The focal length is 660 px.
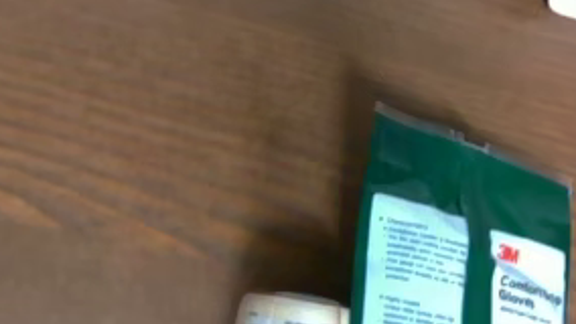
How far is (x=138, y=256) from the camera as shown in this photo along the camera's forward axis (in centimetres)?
34.3

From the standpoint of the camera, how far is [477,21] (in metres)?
0.411

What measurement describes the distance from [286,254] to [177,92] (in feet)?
0.355

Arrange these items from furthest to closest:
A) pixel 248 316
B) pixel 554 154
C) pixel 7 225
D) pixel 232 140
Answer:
1. pixel 554 154
2. pixel 232 140
3. pixel 7 225
4. pixel 248 316

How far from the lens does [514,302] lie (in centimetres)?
31.5

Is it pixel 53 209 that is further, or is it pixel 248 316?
pixel 53 209

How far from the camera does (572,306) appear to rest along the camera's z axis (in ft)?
1.200

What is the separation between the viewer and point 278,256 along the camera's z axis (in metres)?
0.353

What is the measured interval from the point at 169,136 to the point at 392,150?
0.413 feet

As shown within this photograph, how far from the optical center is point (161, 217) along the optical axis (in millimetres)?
351

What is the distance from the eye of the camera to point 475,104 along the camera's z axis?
394mm

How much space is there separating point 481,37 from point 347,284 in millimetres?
180

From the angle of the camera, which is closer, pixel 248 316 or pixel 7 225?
pixel 248 316

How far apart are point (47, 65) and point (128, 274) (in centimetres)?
12.2

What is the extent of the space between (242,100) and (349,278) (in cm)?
11.6

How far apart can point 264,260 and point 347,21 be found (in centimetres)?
15.3

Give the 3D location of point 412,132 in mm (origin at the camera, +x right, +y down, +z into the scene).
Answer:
(61, -14, 316)

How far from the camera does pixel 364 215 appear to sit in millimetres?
298

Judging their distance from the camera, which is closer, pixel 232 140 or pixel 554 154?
pixel 232 140

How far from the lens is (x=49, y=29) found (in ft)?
1.220

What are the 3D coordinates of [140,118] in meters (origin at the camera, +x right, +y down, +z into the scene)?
(-0.079, -0.024, 0.364)

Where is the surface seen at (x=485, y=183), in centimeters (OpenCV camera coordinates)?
(10.0, 1.1, 32.6)

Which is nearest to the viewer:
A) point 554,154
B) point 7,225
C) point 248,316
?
point 248,316
